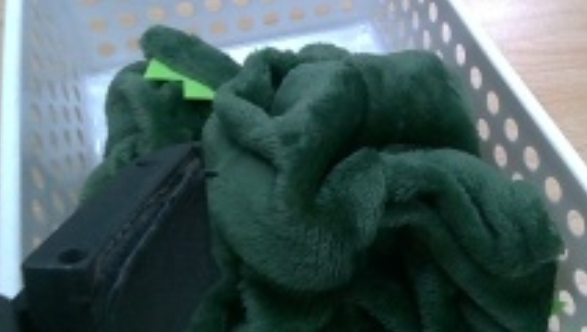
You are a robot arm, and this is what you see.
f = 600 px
Query: Farther one, point column 513, row 48 or point column 353, row 197?
Result: point column 513, row 48
Query: Farther one, point column 89, row 164 or point column 253, row 156?
Result: point column 89, row 164
Query: Farther one, point column 552, row 73 or point column 101, row 302?
Result: point column 552, row 73
Query: How far away from the viewer does point column 278, row 15 sit? In centimeters, please.
Result: about 31.8 centimetres
Query: Can you measure point column 89, row 164 to point column 353, row 197? In centimeters, please.
Result: about 14.9 centimetres
